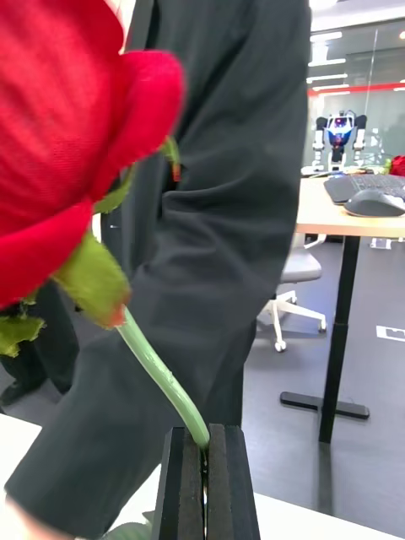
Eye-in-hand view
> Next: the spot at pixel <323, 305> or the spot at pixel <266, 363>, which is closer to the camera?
the spot at pixel <266, 363>
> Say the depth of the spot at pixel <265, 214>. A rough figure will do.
roughly 0.3 meters
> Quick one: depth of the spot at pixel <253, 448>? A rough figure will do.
roughly 1.3 meters
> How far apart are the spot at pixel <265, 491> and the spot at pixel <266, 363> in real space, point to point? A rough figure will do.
roughly 0.7 meters
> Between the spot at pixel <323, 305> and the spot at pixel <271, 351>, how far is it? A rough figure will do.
roughly 0.7 meters
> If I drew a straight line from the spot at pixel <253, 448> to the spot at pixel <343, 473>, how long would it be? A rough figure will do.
roughly 0.3 meters
